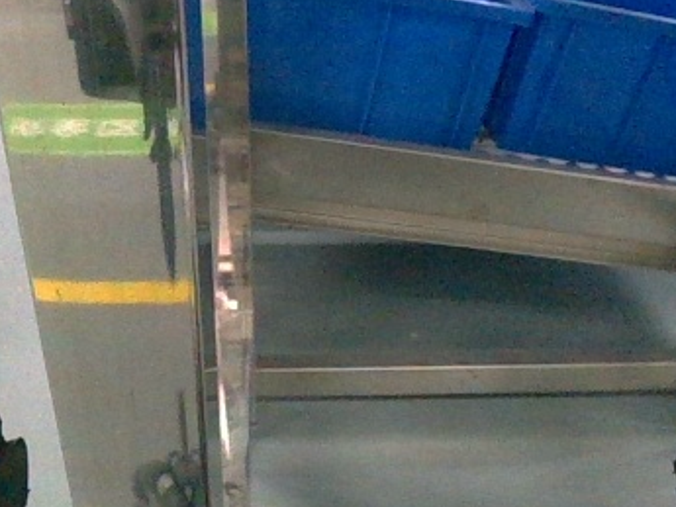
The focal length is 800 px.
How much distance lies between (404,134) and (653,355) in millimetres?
413

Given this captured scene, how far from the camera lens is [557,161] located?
905 mm

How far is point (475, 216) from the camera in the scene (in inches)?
34.49

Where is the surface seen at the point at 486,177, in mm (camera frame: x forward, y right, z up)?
(851, 156, 82)

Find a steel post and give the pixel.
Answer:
[126,261]

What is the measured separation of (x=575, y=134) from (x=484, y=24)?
6.95 inches

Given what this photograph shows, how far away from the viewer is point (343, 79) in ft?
2.720

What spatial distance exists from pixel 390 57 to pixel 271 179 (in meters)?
0.177

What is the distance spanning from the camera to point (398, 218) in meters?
0.869

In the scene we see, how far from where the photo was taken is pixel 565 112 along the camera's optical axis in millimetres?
885

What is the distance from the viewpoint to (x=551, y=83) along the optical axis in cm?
86.2

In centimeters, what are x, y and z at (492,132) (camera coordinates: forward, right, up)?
(91.2, 17.3, 13.9)

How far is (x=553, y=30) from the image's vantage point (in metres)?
0.827

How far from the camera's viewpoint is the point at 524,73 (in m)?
0.855
